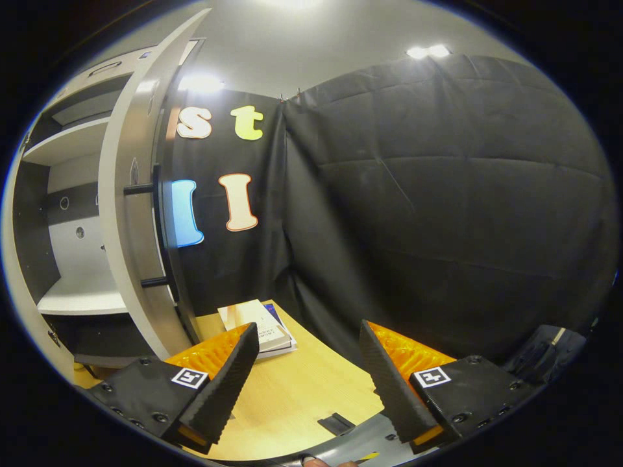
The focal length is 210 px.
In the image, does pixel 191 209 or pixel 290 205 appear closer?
pixel 191 209

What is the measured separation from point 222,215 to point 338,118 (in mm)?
738

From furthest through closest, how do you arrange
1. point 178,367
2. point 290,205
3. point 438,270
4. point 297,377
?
point 290,205 → point 438,270 → point 297,377 → point 178,367

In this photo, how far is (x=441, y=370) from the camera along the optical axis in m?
0.060

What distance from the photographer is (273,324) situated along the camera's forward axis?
619mm

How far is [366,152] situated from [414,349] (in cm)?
78.6

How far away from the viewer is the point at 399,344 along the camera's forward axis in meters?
0.100

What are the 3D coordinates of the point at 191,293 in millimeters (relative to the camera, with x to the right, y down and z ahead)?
(-548, 307, 788)

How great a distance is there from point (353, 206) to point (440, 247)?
0.389m

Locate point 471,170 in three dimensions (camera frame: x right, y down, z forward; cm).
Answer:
(48.9, -22.1, 46.5)

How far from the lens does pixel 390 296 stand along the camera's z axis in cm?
75.2

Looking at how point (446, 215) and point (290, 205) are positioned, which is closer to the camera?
point (446, 215)

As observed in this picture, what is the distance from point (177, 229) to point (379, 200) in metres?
0.801

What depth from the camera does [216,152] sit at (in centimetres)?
86.7

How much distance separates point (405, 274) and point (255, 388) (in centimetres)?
67.9

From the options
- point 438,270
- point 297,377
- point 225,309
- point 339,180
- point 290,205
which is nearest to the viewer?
point 297,377

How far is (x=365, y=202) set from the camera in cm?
77.2

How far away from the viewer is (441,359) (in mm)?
75

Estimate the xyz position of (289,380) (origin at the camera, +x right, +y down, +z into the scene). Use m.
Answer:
(-0.066, 0.516, 0.485)

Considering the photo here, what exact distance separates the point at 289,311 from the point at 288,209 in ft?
2.170

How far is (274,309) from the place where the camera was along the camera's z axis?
2.506 ft

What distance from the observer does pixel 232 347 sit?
0.336 ft

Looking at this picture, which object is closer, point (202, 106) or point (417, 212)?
point (417, 212)
